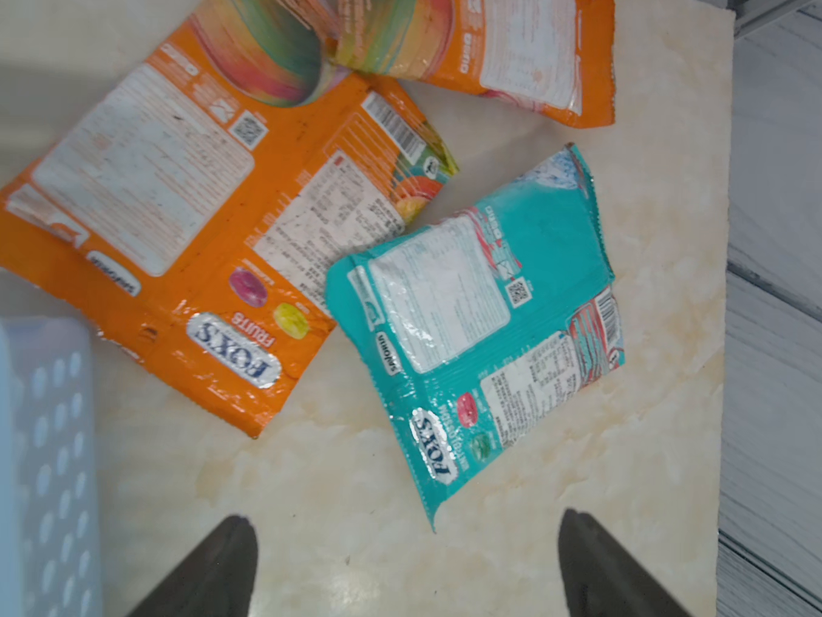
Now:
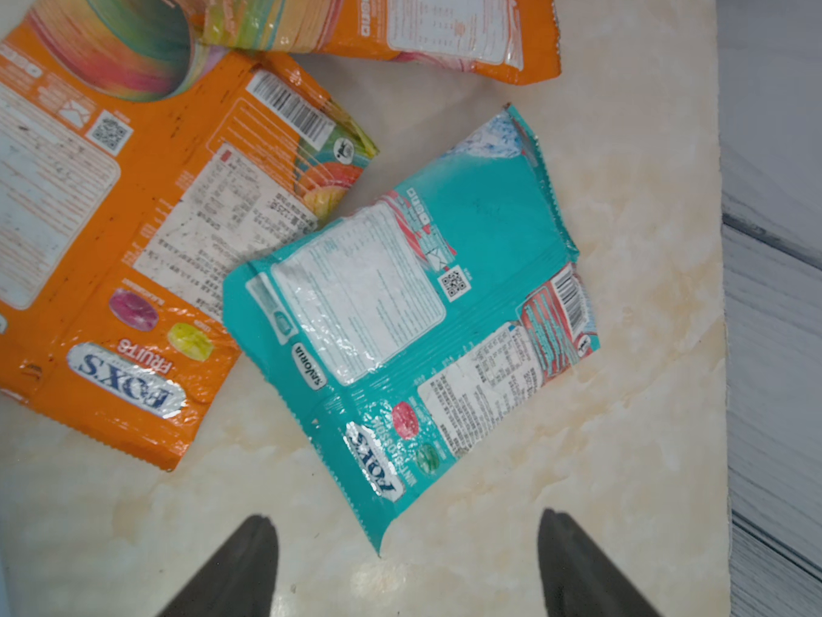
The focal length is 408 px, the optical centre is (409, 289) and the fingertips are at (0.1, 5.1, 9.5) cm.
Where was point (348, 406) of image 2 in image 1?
[420, 392]
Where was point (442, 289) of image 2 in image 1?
[508, 296]
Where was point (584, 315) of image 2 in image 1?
[617, 332]
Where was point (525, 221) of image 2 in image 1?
[578, 245]
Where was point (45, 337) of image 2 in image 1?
[172, 304]
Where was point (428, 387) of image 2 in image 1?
[490, 382]
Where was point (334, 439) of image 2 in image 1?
[403, 422]
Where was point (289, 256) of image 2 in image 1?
[384, 254]
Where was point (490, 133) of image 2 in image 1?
[554, 167]
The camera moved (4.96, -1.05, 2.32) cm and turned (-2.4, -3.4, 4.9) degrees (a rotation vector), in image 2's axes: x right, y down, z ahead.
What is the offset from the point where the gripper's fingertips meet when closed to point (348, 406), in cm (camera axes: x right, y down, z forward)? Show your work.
Match in image 1: (420, 392)
Lens distortion: small
Without the rotation = (420, 392) rotated by (2.4, 3.4, -4.9) degrees = (452, 372)
Disparity in x = 452 - 348 = 104 px
Pixels from centre = 452 - 409 = 43 px
Depth = (focal length × move right - pixels from centre × move ahead) / disparity = (408 × 4.96 - 43 × 2.32) / 104 = (2023.68 - 99.76) / 104 = 1923.92 / 104 = 18.5 cm
Right of the camera ≈ -2.8 cm
Down from the camera ≈ 4.9 cm
Offset = (right, down, depth) - fingertips = (-2.8, 4.9, 18.5) - (0.1, 5.1, 9.5) = (-2.9, -0.2, 9.0) cm
Would closing now pinch that exact spot? no
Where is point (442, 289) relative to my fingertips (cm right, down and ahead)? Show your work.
Match in image 1: (508, 296)
Lens distortion: small
Without the rotation = (508, 296) rotated by (2.4, 3.4, -4.9) degrees = (534, 269)
Disparity in x = 534 - 442 = 92 px
Pixels from centre = 534 - 409 = 125 px
Depth = (focal length × move right - pixels from centre × move ahead) / disparity = (408 × 4.96 - 125 × 2.32) / 92 = (2023.68 - 290) / 92 = 1733.68 / 92 = 18.8 cm
Right of the camera = (x - centre x) × depth / focal length = (442 - 409) × 18.8 / 408 = 1.5 cm
Down from the camera = (y - centre y) × depth / focal length = (289 - 289) × 18.8 / 408 = 0.0 cm
Offset = (right, down, depth) - fingertips = (1.5, 0.0, 18.8) - (0.1, 5.1, 9.5) = (1.4, -5.1, 9.3) cm
Would closing now pinch that exact spot? no
